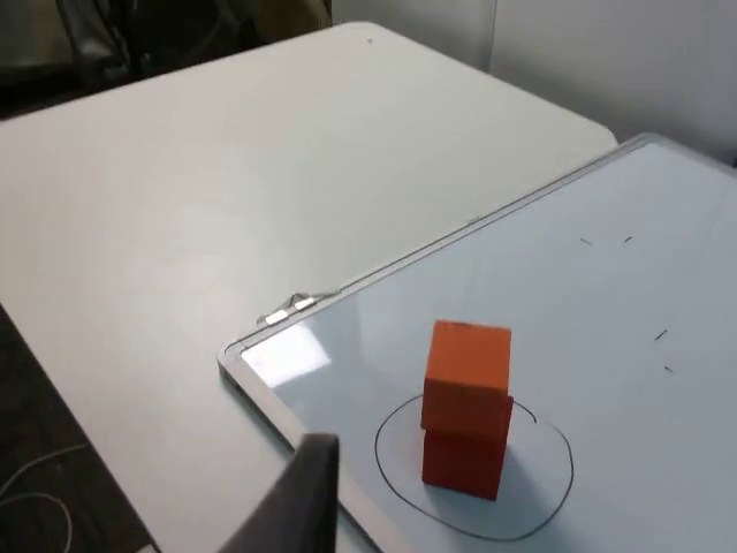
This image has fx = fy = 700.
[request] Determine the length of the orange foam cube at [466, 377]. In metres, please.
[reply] Around 0.069 metres long.
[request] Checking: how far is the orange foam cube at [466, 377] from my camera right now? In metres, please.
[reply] 0.413 metres or so.
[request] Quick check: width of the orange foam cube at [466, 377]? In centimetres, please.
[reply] Something like 4.7 centimetres.
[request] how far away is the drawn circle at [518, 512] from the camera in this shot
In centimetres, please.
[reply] Its depth is about 45.9 centimetres.
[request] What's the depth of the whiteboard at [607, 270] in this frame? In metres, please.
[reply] 0.652 metres, roughly.
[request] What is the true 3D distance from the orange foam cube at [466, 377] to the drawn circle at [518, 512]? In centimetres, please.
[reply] About 11.1 centimetres.
